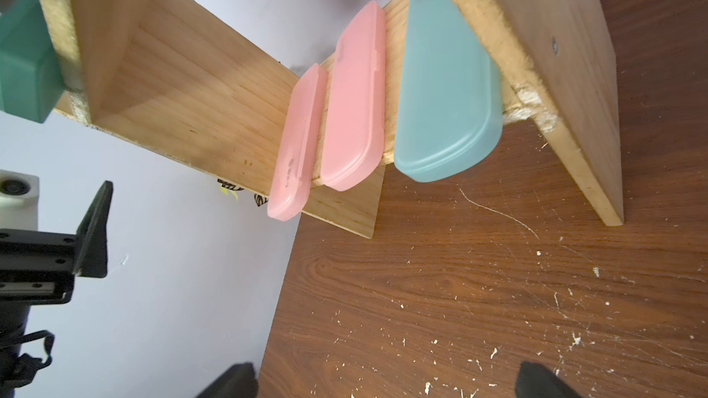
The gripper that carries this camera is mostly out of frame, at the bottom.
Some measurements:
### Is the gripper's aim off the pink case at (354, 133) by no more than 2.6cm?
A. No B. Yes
A

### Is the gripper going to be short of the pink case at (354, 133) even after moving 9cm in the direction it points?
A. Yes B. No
A

